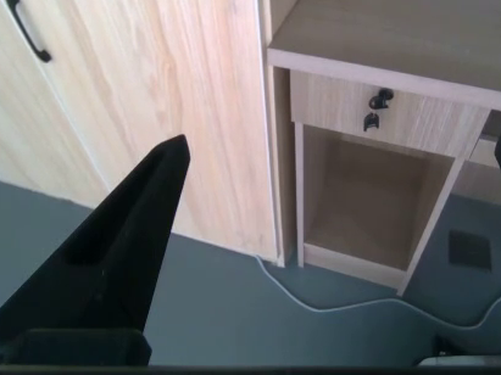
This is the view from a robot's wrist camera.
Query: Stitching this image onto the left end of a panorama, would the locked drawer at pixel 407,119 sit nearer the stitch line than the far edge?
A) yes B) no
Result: A) yes
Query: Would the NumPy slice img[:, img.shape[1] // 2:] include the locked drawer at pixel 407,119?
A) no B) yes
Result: B) yes
